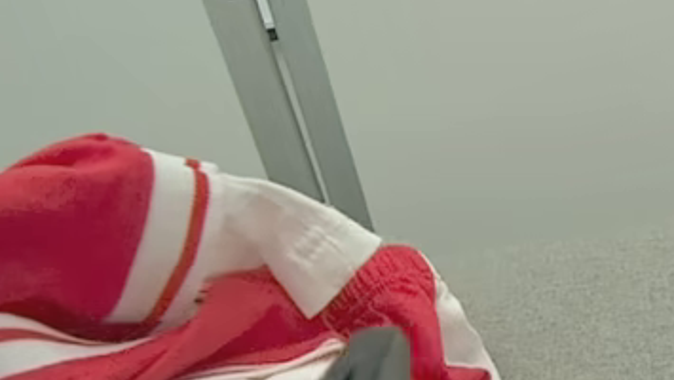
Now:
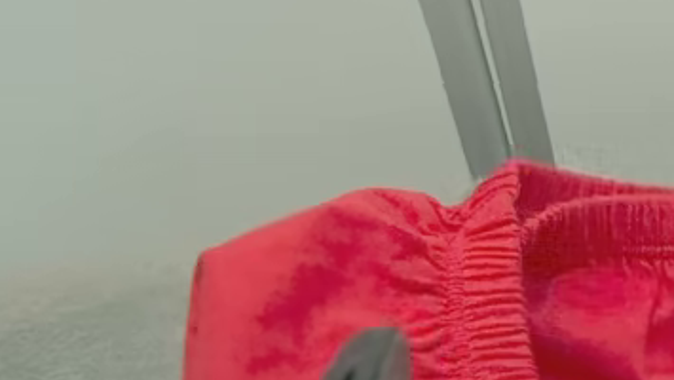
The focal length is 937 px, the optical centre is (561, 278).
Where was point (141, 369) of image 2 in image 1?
out of view
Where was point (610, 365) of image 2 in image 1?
out of view
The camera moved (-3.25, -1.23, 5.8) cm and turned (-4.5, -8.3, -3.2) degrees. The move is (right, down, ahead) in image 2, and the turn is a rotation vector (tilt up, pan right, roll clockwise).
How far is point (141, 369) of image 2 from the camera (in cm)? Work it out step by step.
Match in image 1: out of view, so can't triangulate
Estimated depth: about 35.8 cm
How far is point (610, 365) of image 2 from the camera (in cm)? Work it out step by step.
Match in image 1: out of view, so can't triangulate
Estimated depth: about 23.3 cm
